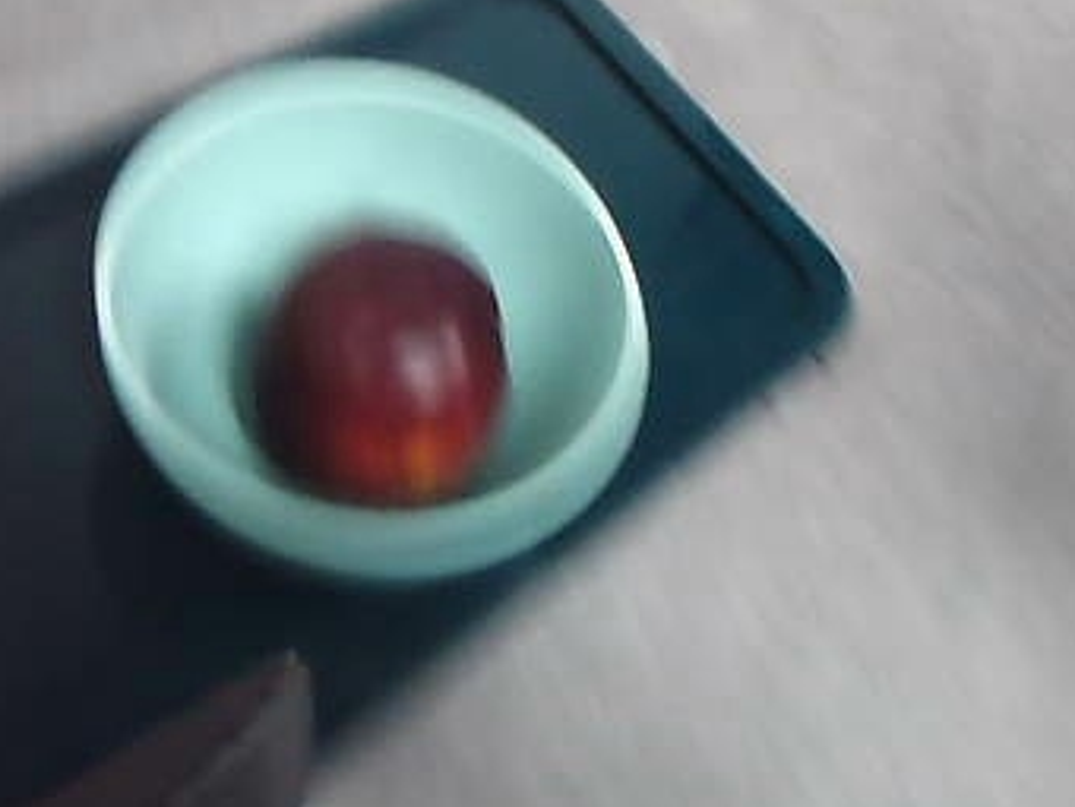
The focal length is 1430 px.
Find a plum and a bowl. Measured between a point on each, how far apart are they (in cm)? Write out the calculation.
Plum: pixel (380, 365), depth: about 31.7 cm
Bowl: pixel (583, 267), depth: about 36.7 cm
Difference in the image plane: about 4.7 cm
Depth difference = 36.7 - 31.7 = 5.0 cm
Distance = sqrt(difference in the image plane^2 + depth difference^2) = sqrt(4.7^2 + 5.0^2) = 6.9 cm
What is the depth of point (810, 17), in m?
0.500
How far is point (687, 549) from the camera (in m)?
0.387
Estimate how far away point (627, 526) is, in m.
0.385
